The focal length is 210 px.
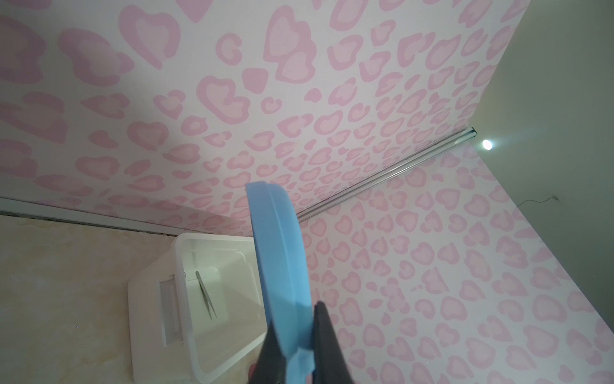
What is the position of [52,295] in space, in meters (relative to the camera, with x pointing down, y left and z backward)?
(0.157, 0.398, -0.345)

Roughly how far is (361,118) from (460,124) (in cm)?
44.0

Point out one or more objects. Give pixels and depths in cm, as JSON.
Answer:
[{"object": "bin", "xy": [181, 265], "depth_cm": 38.0}]

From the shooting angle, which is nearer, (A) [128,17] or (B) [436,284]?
(A) [128,17]

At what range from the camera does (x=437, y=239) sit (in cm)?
73.2

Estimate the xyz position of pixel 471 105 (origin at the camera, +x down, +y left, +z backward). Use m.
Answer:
(-0.248, -0.531, -0.656)

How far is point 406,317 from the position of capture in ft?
2.331

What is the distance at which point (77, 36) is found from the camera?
23.1cm

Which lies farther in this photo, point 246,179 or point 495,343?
point 495,343

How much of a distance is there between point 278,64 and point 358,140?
33.7cm

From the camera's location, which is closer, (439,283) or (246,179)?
(246,179)

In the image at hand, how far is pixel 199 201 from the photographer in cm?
57.2

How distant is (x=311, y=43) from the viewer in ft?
1.094

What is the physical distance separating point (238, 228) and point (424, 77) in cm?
71.9

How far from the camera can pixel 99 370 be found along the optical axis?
0.356 meters

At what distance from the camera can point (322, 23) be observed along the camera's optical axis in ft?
1.032

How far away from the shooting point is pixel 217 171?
50.2cm
